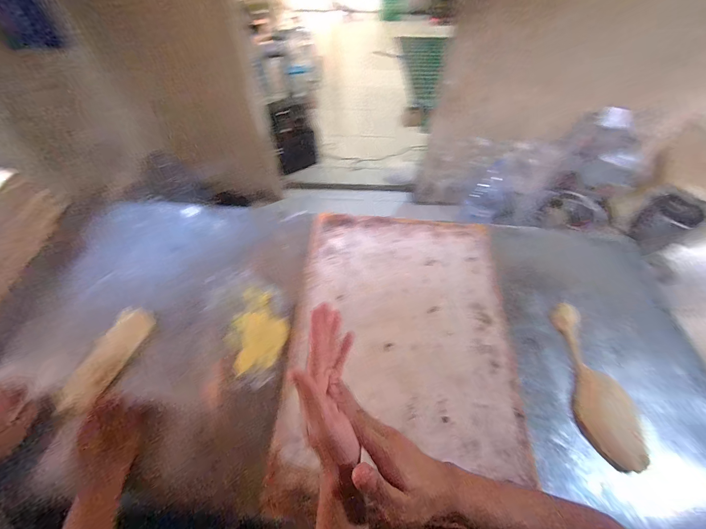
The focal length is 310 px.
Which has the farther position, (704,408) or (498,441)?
(704,408)

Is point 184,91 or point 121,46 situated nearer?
point 121,46

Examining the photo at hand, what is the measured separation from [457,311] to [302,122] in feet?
6.647

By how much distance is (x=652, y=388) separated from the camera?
0.594m

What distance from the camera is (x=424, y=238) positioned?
2.523 feet

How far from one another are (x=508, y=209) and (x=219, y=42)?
2.136 m

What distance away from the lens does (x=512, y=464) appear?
0.497 meters

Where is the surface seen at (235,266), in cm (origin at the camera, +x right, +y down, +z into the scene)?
(-27.2, 0.6, 70.5)

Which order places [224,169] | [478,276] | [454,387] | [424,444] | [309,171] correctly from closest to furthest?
[424,444] → [454,387] → [478,276] → [224,169] → [309,171]

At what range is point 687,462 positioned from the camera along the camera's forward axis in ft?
1.697

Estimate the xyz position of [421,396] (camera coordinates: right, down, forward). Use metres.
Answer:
(0.126, 0.242, 0.558)

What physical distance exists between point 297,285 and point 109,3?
179.2 cm

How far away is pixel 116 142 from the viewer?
1618 mm

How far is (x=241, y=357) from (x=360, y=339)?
0.796 ft

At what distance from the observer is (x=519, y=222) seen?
219.8 cm

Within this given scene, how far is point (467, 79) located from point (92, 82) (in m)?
1.953

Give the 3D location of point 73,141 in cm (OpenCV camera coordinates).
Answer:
(-132.2, -58.2, 144.2)

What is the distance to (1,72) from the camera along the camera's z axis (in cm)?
117.1

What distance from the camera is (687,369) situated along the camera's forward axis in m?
0.617

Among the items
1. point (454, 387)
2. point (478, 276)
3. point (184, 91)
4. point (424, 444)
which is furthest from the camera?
point (184, 91)

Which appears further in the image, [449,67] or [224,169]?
[224,169]

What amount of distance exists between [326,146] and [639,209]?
6.710 ft

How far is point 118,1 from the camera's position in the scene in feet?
4.767
